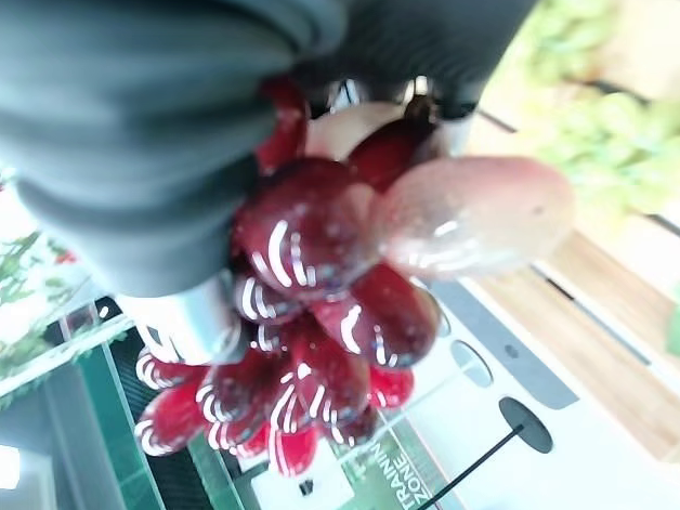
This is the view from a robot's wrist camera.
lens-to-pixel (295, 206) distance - 64 mm
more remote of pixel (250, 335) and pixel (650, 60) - pixel (650, 60)
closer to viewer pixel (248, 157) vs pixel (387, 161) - pixel (248, 157)
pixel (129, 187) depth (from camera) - 49 mm
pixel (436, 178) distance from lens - 97 mm
